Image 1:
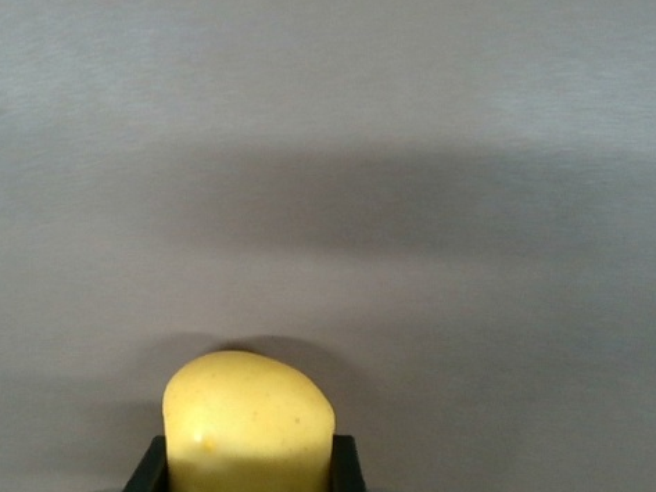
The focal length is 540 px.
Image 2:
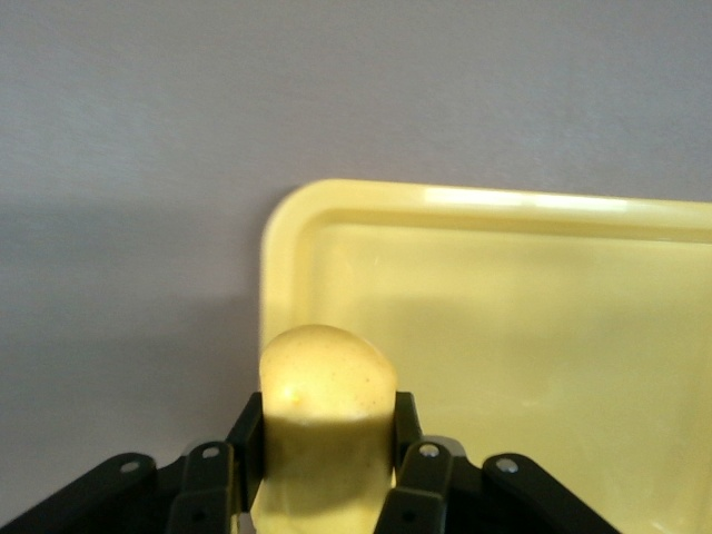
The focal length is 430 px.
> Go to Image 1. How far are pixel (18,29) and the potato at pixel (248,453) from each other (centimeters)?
12.5 cm
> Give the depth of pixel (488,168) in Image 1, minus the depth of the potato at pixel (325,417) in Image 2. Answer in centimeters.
2.5 cm
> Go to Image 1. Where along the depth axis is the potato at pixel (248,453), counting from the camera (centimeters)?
13.0 cm
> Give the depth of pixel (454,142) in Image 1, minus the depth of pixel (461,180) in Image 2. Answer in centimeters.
-8.4 cm
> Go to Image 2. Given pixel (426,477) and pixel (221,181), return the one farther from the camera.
Pixel (221,181)
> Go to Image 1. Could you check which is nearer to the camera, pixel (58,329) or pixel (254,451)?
Pixel (254,451)
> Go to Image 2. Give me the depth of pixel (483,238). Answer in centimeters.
24.5 cm
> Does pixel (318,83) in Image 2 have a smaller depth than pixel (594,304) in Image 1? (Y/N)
N
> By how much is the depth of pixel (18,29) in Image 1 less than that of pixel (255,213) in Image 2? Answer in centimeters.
9.5 cm
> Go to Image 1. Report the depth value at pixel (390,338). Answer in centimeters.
16.4 cm
